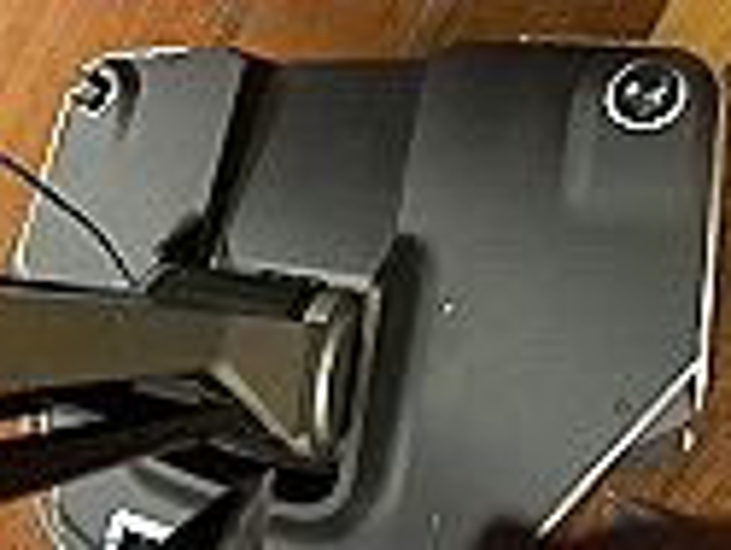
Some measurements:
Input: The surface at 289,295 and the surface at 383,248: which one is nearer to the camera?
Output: the surface at 289,295
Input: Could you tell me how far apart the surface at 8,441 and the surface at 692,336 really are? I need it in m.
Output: 0.403 metres
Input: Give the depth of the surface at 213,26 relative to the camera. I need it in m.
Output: 0.868 metres
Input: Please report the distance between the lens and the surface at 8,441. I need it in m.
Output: 0.196 metres
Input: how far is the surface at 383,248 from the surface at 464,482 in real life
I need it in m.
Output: 0.201 metres
